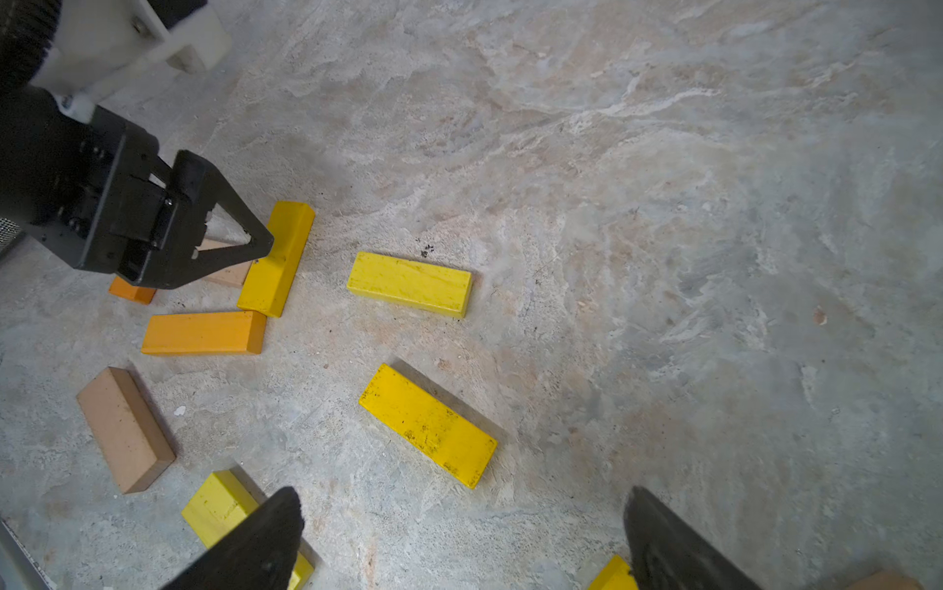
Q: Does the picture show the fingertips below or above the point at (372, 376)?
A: below
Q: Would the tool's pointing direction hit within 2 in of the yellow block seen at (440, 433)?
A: no
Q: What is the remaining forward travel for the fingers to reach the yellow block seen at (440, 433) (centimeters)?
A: 9.3 cm
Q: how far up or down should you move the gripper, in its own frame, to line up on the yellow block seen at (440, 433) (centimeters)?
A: down 6.9 cm
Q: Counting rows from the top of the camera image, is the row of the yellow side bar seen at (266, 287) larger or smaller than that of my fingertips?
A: smaller
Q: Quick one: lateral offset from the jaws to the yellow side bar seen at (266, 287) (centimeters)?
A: left 15.3 cm
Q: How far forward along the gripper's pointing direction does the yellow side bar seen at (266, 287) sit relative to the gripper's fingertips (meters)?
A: 0.180 m
